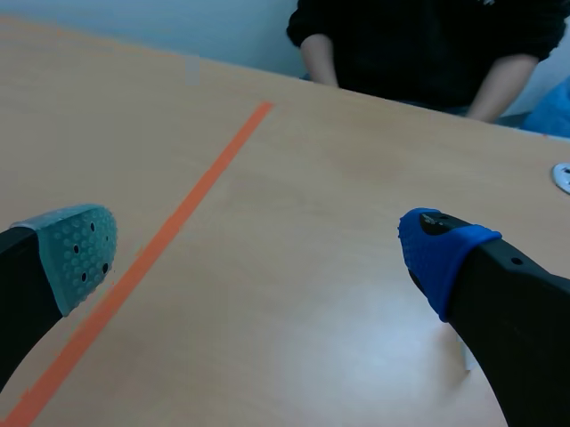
(1) Say which is nearer to the lens: pixel (213, 74) or pixel (514, 396).
Solution: pixel (514, 396)
(2) Would you say pixel (337, 123) sits under 90 cm away from the camera?
Solution: yes
(3) Relative to the camera, is pixel (448, 345) nearer than pixel (481, 118)?
Solution: yes
(4) What depth would a depth sensor at the camera report for pixel (379, 288) (cm)? Number only.
Solution: 36.1
